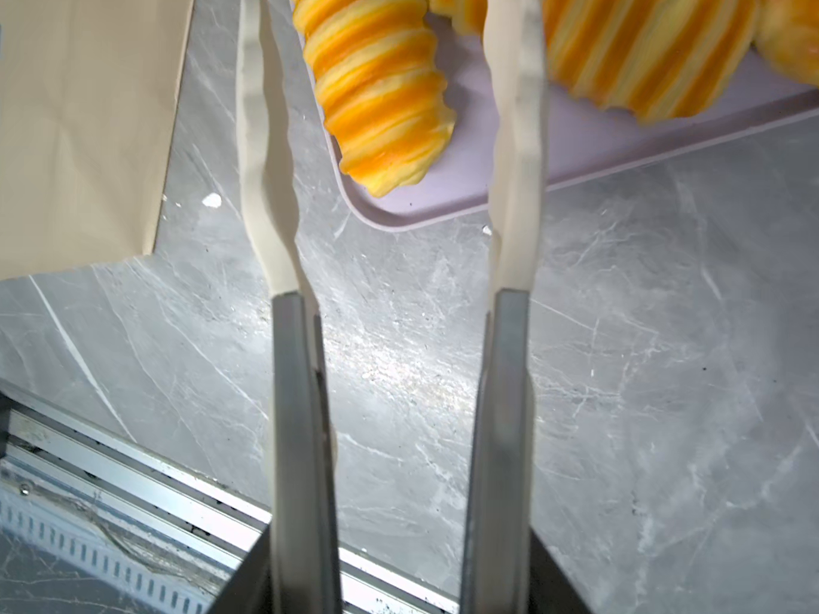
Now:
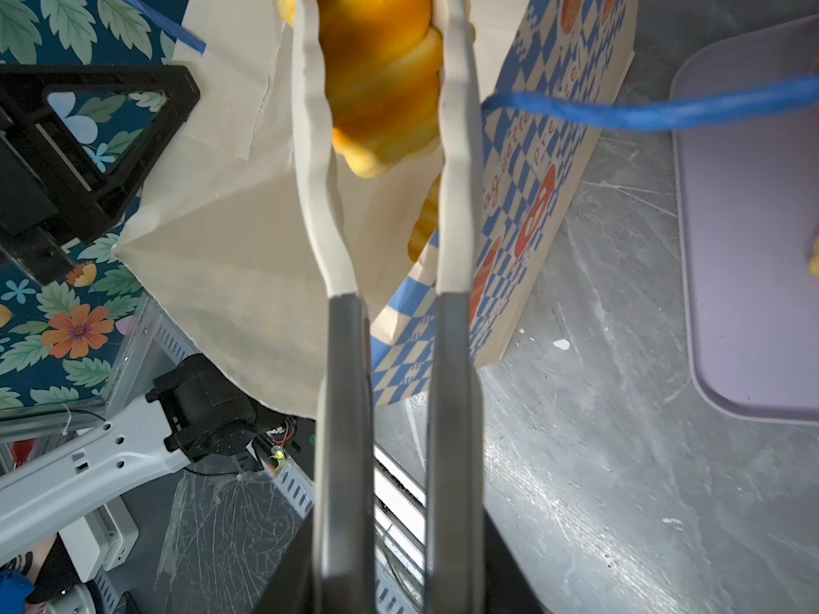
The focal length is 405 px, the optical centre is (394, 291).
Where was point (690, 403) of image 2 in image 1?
[359, 231]
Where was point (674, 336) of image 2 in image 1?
[325, 150]
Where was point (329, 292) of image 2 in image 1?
moved
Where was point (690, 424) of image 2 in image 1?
[363, 256]
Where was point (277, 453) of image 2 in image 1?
out of view
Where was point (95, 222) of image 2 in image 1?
moved
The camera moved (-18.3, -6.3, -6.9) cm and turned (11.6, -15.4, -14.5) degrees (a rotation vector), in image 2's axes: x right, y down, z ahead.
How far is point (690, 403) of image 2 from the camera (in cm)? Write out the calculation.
Match in image 1: (359, 231)
Lens distortion: small
Without the rotation = (359, 231) rotated by (-11.6, 15.4, 14.5) degrees = (474, 320)
Shift in x = 474 - 690 = -216 px
Pixels from centre = 474 - 394 = 80 px
Depth = (focal length × move right - pixels from centre × move ahead) / shift = (405 × (-18.3) - 80 × (-6.9)) / (-216) = (-7411.5 - (-552)) / (-216) = -6859.5 / (-216) = 31.8 cm
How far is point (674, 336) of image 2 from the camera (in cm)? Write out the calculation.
Match in image 1: (325, 150)
Lens distortion: small
Without the rotation = (325, 150) rotated by (-11.6, 15.4, 14.5) degrees = (460, 238)
Shift in x = 460 - 674 = -214 px
Pixels from centre = 460 - 394 = 66 px
Depth = (focal length × move right - pixels from centre × move ahead) / shift = (405 × (-18.3) - 66 × (-6.9)) / (-214) = (-7411.5 - (-455.4)) / (-214) = -6956.1 / (-214) = 32.5 cm
